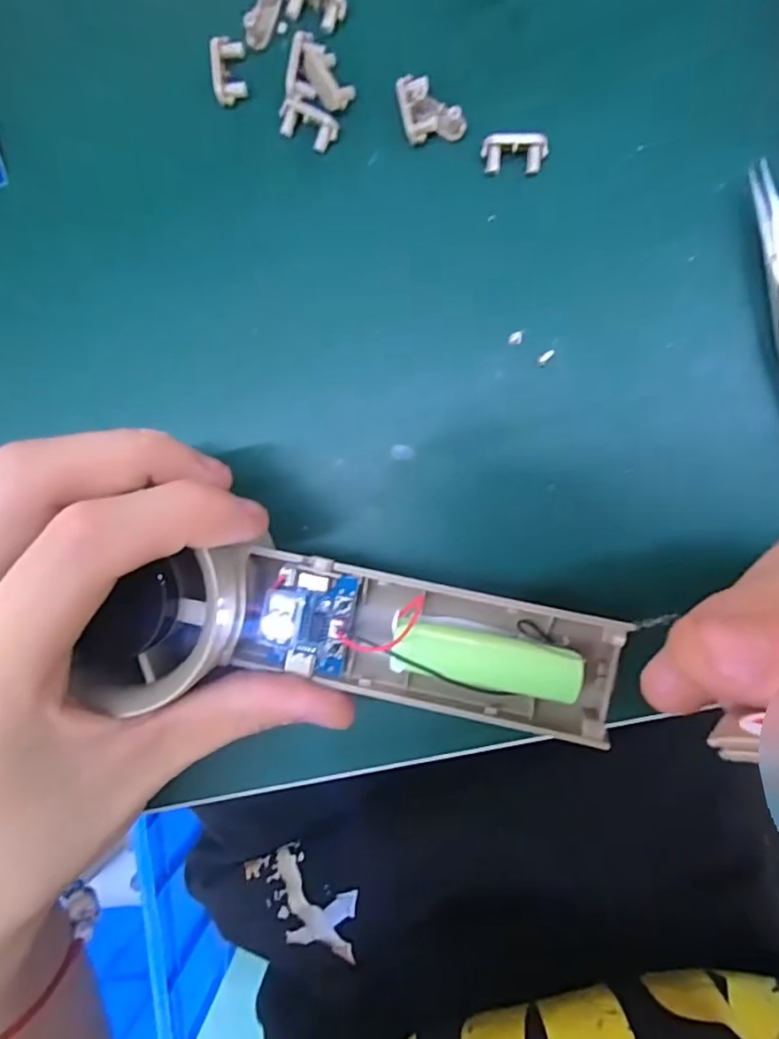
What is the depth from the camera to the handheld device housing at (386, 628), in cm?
15.9
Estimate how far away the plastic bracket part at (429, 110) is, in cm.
17.8
